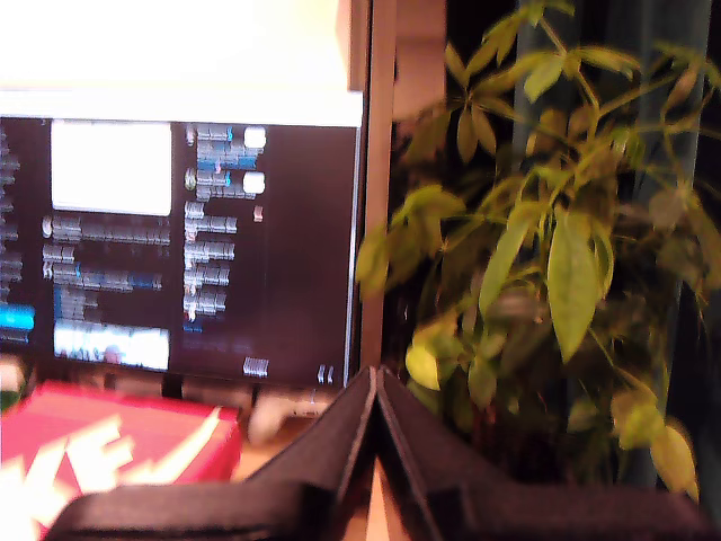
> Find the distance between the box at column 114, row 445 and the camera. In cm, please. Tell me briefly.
Roughly 45.6 centimeters from the viewpoint.
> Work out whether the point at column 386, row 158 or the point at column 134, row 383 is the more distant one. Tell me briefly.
The point at column 134, row 383 lies farther out.
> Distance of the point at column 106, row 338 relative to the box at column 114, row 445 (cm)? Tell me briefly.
17.4 centimeters
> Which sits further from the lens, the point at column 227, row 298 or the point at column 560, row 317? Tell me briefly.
It's the point at column 227, row 298.
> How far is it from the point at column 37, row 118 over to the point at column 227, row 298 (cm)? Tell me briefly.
Looks like 29.4 centimeters.
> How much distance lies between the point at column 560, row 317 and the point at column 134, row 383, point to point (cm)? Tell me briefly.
About 52.9 centimeters apart.
